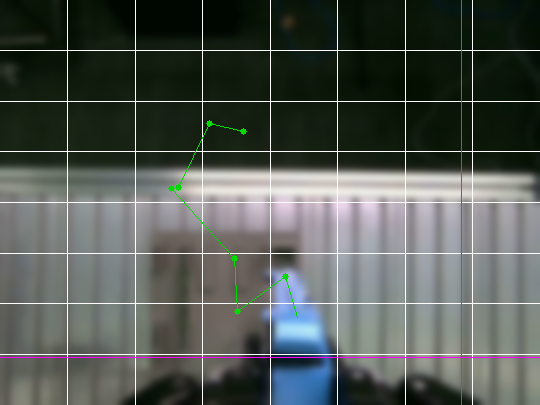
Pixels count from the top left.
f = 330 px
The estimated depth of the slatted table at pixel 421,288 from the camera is 46.6 centimetres.
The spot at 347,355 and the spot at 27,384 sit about 44.2 centimetres from each other.
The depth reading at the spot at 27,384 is 45.3 centimetres.
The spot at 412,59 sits 130.0 centimetres from the camera.
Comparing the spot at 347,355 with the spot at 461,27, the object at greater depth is the spot at 461,27.
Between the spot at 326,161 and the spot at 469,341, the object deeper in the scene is the spot at 326,161.
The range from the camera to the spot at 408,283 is 46.6 centimetres.
